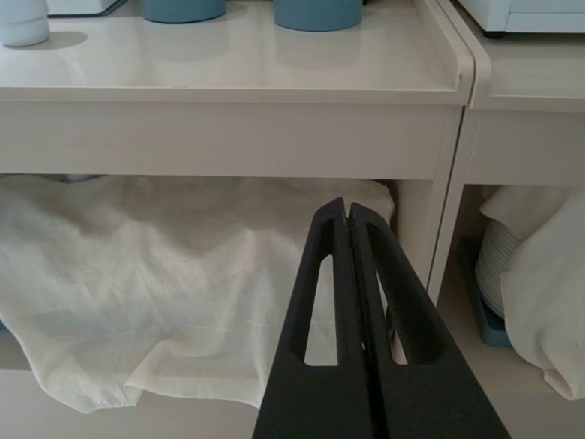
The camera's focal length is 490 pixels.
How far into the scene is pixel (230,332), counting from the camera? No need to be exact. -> About 78 centimeters.
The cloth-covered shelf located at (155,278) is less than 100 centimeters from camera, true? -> Yes.
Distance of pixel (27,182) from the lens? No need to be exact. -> About 87 centimeters.
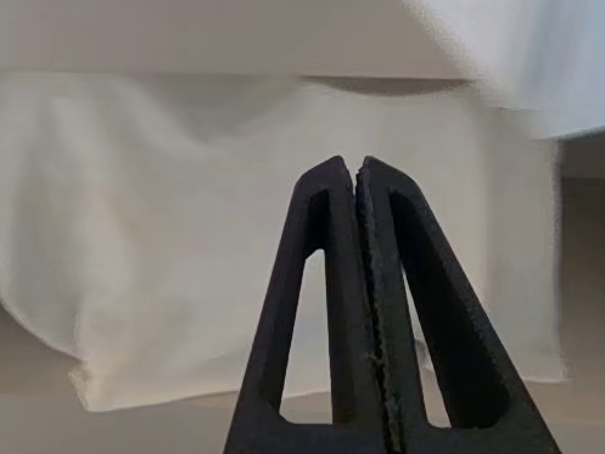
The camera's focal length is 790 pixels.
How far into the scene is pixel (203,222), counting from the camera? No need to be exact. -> About 69 centimeters.
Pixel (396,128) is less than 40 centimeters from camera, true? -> No.
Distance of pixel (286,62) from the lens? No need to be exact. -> About 47 centimeters.
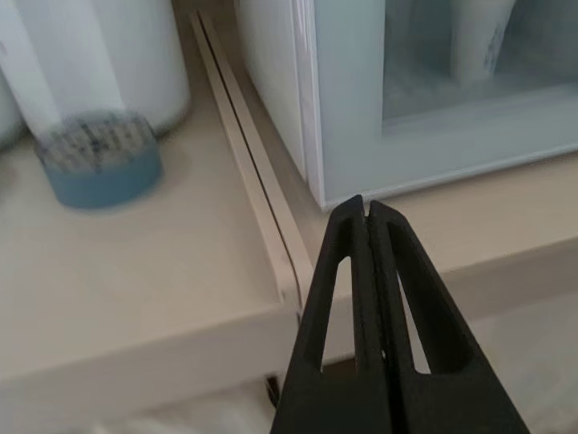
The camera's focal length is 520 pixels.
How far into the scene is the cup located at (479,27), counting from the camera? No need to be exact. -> About 56 centimeters.
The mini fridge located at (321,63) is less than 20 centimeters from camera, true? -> No.
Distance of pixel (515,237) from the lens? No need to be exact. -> About 48 centimeters.
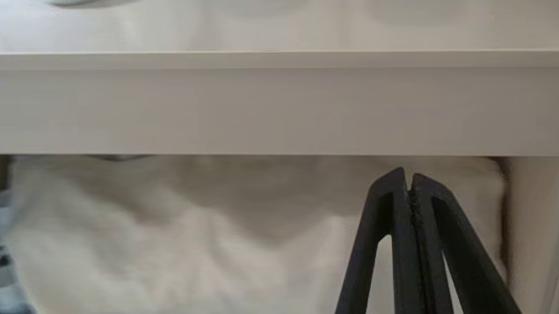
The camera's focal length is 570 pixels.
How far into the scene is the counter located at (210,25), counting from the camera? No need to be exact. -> About 55 centimeters.
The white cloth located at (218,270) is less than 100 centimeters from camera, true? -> Yes.
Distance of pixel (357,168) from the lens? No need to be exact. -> About 80 centimeters.
